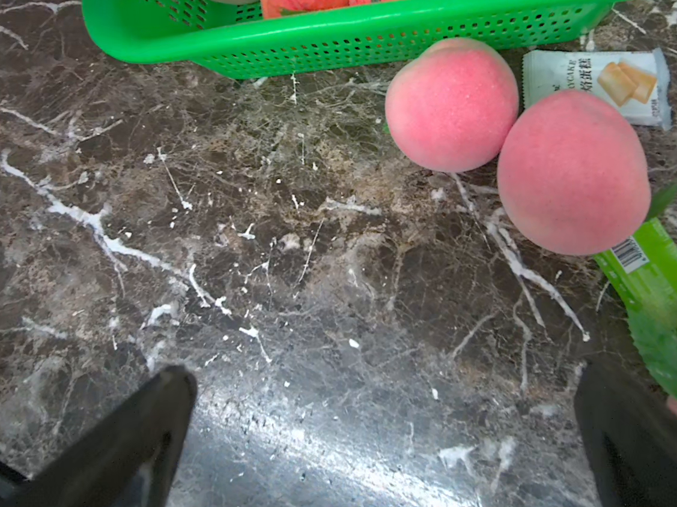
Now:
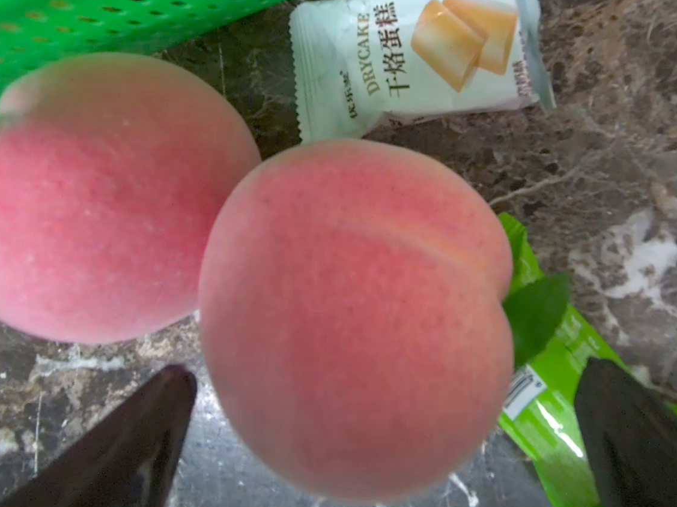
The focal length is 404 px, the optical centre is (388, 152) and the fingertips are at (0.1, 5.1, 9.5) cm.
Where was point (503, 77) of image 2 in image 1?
[645, 105]
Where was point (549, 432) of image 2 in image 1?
[647, 286]
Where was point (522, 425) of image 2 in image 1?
[632, 278]
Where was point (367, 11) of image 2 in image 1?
[575, 59]
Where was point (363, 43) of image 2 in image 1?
[570, 73]
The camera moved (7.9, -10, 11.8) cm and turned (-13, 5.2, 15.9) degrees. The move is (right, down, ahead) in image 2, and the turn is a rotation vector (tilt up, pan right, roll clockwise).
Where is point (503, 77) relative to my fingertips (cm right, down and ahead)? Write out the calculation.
Match in image 1: (645, 105)
Lens distortion: small
Corrected for the turn = (645, 105) rotated by (13, -5.2, -15.9) degrees = (577, -53)
Shift in y = -53 - 77 = -130 px
Pixels from centre = -53 - 152 = -205 px
Depth = (focal length · move down - pixels from centre · move ahead) / shift = (404 · (-10) - (-205) · 11.8) / (-130) = (-4040 - (-2419)) / (-130) = -1621 / (-130) = 12.5 cm
Right of the camera = (x - centre x) · depth / focal length = (503 - 388) · 12.5 / 404 = 3.6 cm
Down from the camera = (y - centre y) · depth / focal length = (77 - 152) · 12.5 / 404 = -2.3 cm
Offset = (right, down, depth) - fingertips = (3.6, -2.3, 12.5) - (0.1, 5.1, 9.5) = (3.5, -7.4, 3.0) cm
Is that point where the fingertips would close? no
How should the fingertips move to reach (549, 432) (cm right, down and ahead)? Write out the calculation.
Match in image 1: (647, 286)
Lens distortion: small
Corrected for the turn = (647, 286) rotated by (13, -5.2, -15.9) degrees = (604, 123)
Shift in y = 123 - 432 = -309 px
Pixels from centre = 123 - 152 = -29 px
Depth = (focal length · move down - pixels from centre · move ahead) / shift = (404 · (-10) - (-29) · 11.8) / (-309) = (-4040 - (-342.2)) / (-309) = -3697.8 / (-309) = 12.0 cm
Right of the camera ≈ 4.8 cm
Down from the camera ≈ 7.8 cm
Offset = (right, down, depth) - fingertips = (4.8, 7.8, 12.0) - (0.1, 5.1, 9.5) = (4.7, 2.7, 2.5) cm
Is that point where the fingertips would close? no
